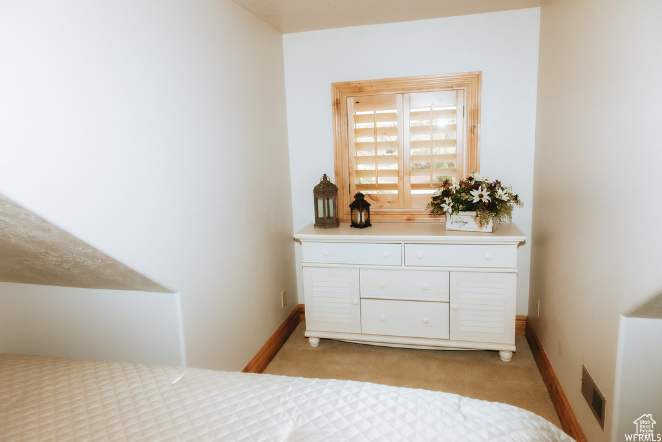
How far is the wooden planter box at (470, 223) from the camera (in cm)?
253.5
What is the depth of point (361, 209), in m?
2.771
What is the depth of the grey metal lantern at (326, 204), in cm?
281.1
